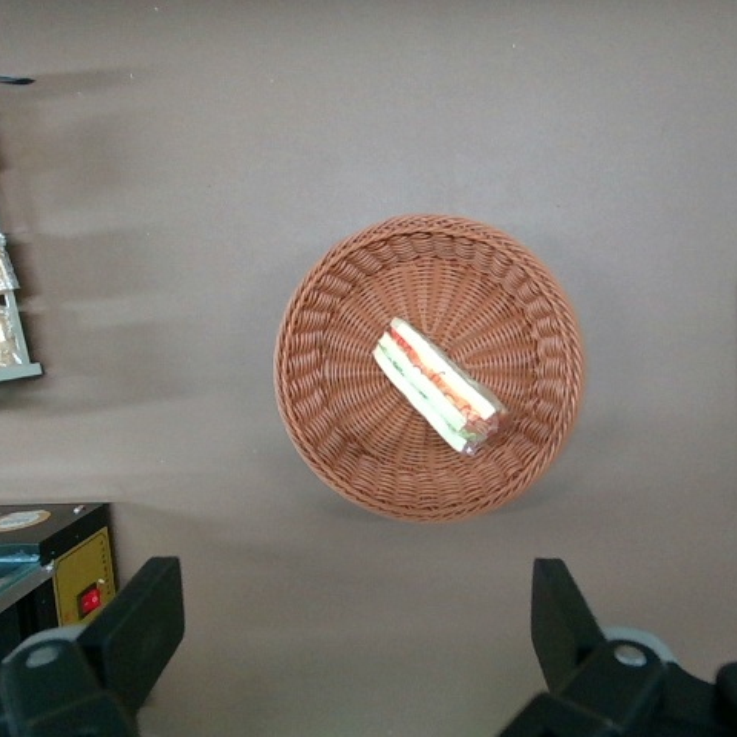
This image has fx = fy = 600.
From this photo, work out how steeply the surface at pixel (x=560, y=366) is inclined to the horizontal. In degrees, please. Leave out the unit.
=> 59
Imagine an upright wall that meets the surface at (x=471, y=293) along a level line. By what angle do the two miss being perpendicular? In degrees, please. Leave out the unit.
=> 0
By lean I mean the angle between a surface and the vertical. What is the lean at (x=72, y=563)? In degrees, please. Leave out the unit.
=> 1
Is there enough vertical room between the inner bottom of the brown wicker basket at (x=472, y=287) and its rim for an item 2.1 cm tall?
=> Yep
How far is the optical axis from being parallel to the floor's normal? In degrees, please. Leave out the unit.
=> 9
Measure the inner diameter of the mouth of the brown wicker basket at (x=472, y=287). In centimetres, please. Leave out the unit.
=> 27.6
